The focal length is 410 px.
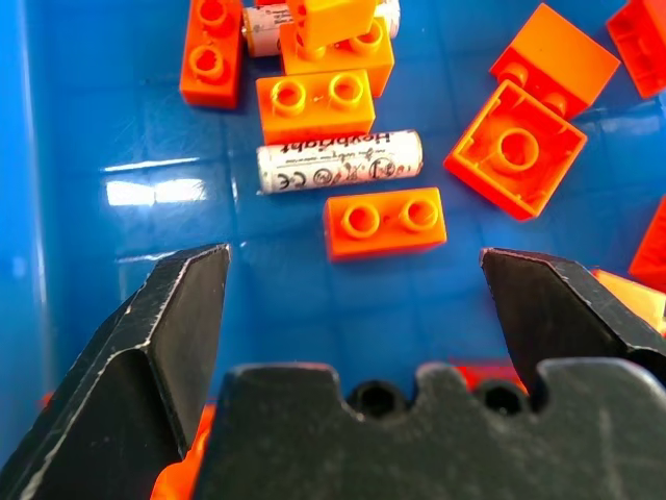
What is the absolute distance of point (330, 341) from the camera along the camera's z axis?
118 mm

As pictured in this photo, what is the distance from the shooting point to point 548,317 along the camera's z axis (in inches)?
3.06

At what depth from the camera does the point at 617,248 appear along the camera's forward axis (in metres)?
0.132

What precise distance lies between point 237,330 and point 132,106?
0.253 ft

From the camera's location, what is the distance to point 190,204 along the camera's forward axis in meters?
0.123

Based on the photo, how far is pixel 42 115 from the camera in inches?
4.80

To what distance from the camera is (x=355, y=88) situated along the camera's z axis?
0.114 meters

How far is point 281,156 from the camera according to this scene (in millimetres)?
114

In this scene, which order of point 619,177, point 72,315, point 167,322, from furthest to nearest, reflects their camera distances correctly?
1. point 619,177
2. point 72,315
3. point 167,322

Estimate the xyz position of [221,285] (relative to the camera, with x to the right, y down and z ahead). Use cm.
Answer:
(-2.6, 0.9, 9.9)

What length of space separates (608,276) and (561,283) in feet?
0.106

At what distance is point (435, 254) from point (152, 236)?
8.5 cm

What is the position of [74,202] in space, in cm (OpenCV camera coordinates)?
(-7.4, -1.4, 11.9)

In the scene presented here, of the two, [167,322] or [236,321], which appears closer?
[167,322]

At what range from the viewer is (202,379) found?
0.079 m

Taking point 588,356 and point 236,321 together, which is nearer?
point 588,356

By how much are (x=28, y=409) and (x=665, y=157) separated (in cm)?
20.6

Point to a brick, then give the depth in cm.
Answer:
(380,223), 10.9 cm
